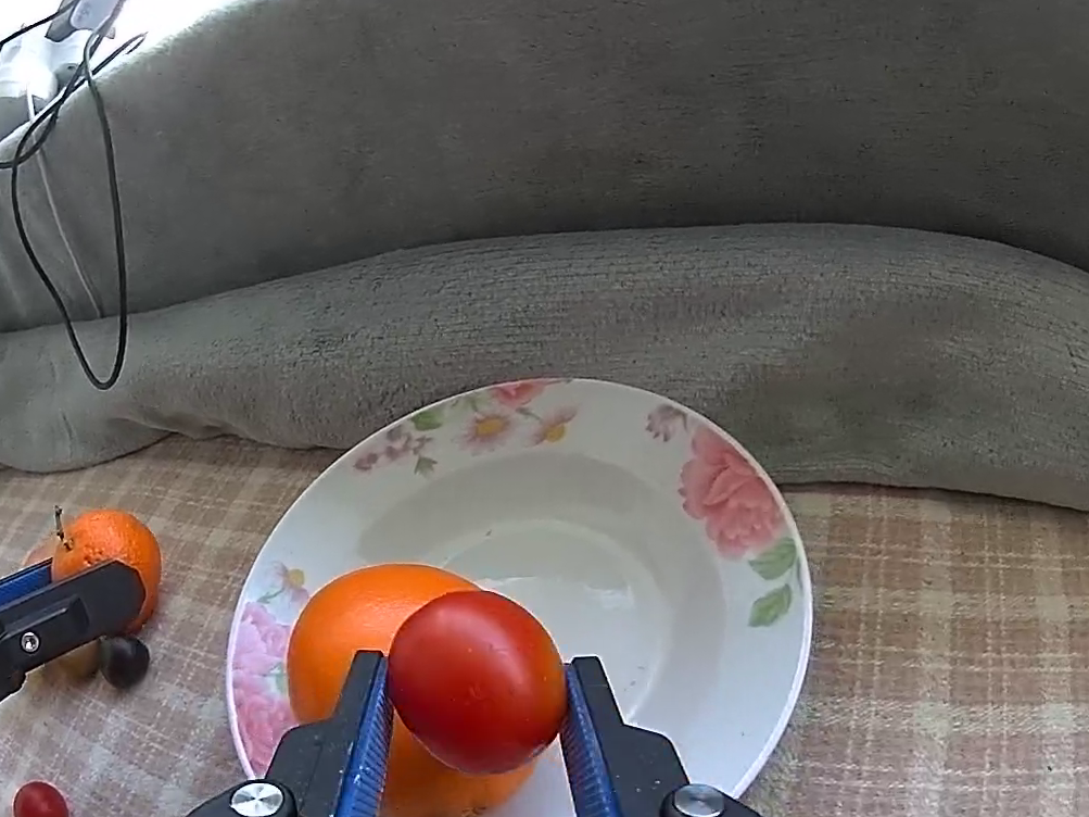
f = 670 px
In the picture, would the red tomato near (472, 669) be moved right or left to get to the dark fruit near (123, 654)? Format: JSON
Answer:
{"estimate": "left"}
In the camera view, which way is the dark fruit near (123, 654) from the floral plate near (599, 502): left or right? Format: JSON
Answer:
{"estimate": "left"}
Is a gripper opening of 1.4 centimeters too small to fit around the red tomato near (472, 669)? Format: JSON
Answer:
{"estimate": true}
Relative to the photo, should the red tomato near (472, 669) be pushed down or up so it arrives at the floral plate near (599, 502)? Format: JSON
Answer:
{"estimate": "up"}
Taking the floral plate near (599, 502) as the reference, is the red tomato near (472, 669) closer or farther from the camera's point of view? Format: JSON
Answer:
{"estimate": "closer"}
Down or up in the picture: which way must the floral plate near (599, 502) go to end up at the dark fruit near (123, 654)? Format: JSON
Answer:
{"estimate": "down"}
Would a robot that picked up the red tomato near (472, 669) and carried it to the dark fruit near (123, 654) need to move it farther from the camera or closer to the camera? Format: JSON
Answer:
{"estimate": "farther"}
